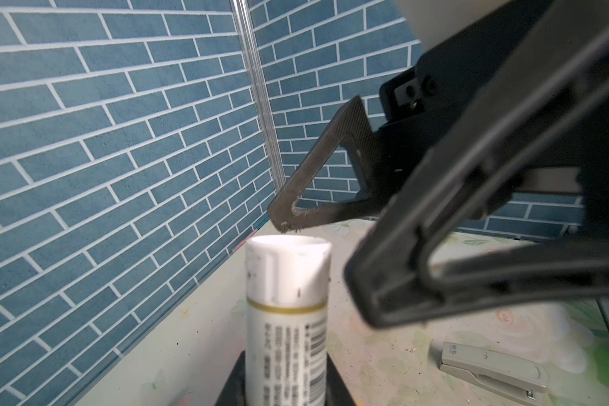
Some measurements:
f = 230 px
Which vertical line of a 3x3 composition grid lies farther from the grey stapler: right or left? left
Which border of the image, right or left, is farther from the grey stapler? left
